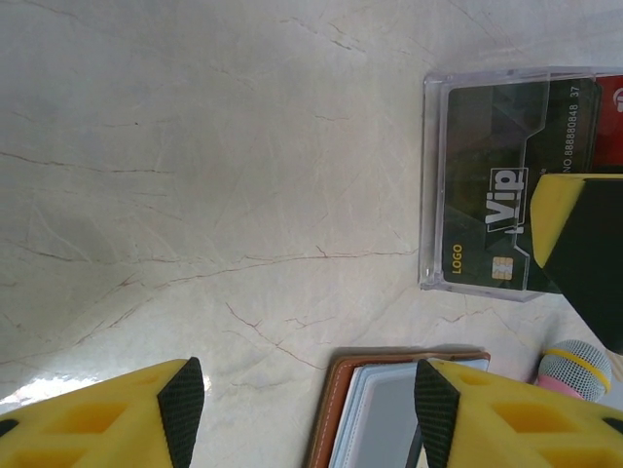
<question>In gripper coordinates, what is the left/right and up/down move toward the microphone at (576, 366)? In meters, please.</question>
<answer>The sideways and vertical offset from the gripper's axis to the microphone at (576, 366) is 0.228 meters to the right and 0.166 meters down.</answer>
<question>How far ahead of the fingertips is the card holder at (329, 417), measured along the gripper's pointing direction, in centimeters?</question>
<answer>4.6 centimeters or so.</answer>
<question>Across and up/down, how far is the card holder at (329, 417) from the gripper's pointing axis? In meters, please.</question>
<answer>Move the gripper 0.010 meters to the right and 0.072 meters down.</answer>
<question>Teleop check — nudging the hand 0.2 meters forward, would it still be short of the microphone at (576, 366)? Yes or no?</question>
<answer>no</answer>
